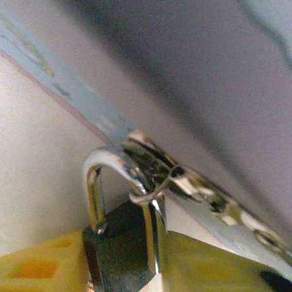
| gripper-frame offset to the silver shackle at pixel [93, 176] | left 0.009 m; up 0.032 m; back 0.004 m |
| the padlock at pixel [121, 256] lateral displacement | left 0.001 m |
